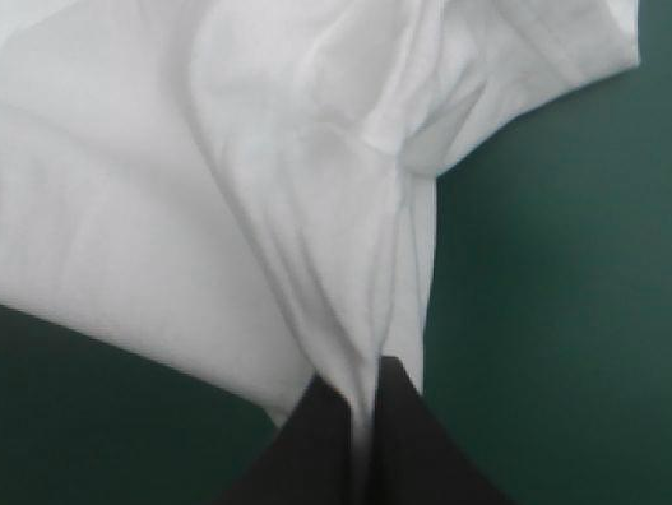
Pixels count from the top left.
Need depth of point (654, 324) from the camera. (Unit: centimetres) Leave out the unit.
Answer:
21.4
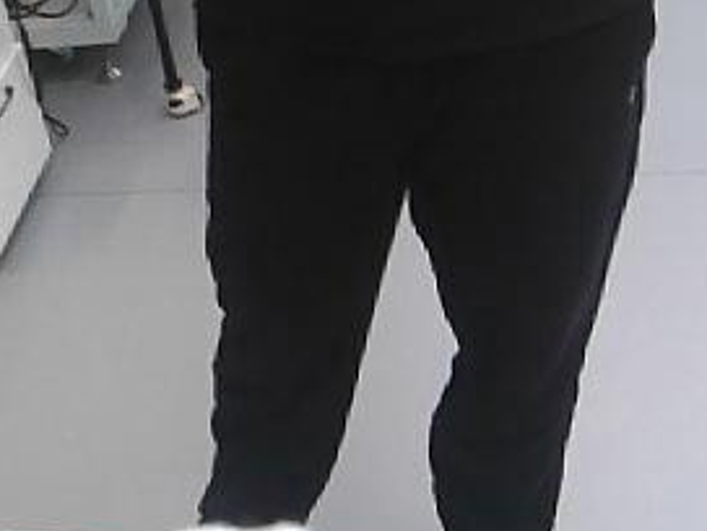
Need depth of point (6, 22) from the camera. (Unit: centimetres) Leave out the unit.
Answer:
241.7
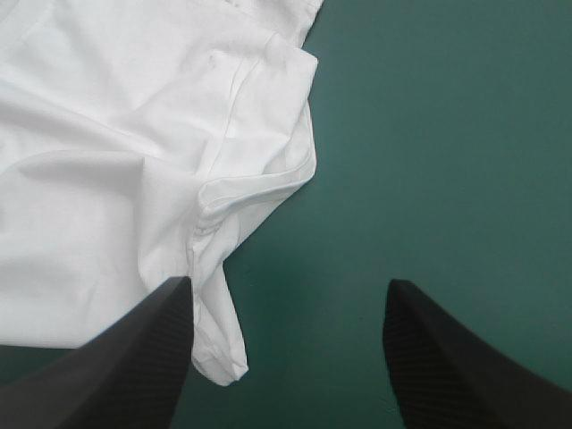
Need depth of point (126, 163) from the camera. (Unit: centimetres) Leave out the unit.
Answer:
30.7
